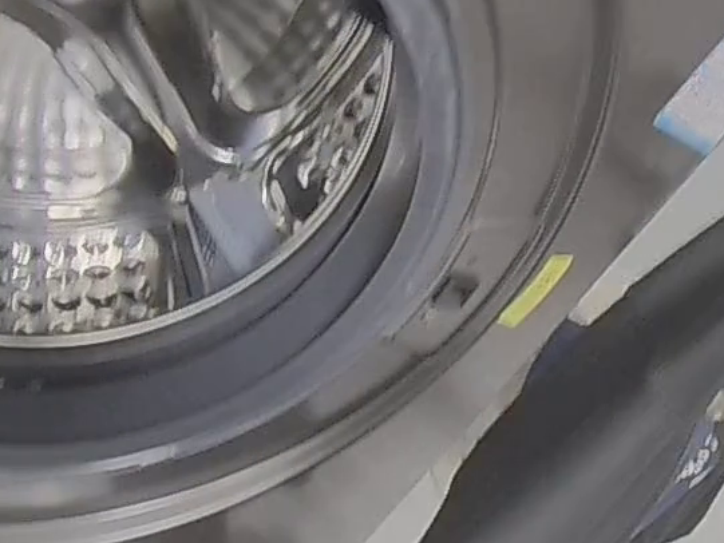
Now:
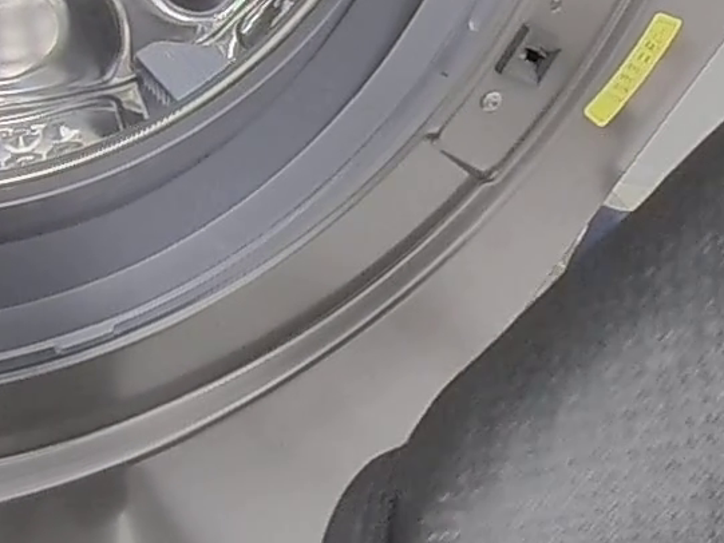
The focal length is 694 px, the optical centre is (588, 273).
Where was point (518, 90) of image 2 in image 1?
[448, 309]
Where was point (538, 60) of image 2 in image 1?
[462, 292]
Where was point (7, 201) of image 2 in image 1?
[102, 351]
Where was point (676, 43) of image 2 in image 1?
[569, 272]
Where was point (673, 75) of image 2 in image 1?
[570, 284]
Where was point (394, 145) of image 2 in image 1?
[359, 347]
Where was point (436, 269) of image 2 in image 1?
[391, 410]
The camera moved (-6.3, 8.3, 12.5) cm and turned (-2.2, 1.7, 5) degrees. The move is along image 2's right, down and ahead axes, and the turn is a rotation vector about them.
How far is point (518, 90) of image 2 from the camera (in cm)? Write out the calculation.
Match in image 1: (448, 309)
Lens distortion: small
Corrected for the turn = (448, 309) rotated by (2.2, -1.7, -5) degrees = (429, 296)
Parallax in y = 296 - 90 = 206 px
Pixels from centre = 296 - 273 = 23 px
Depth = (focal length · move down - pixels from centre · move ahead) / parallax = (694 · 8.3 - 23 · 12.5) / 206 = (5760.2 - 287.5) / 206 = 5472.7 / 206 = 26.6 cm
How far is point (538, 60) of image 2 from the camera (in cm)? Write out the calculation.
Match in image 1: (462, 292)
Lens distortion: small
Corrected for the turn = (462, 292) rotated by (2.2, -1.7, -5) degrees = (442, 277)
Parallax in y = 277 - 60 = 217 px
Pixels from centre = 277 - 273 = 4 px
Depth = (focal length · move down - pixels from centre · move ahead) / parallax = (694 · 8.3 - 4 · 12.5) / 217 = (5760.2 - 50) / 217 = 5710.2 / 217 = 26.3 cm
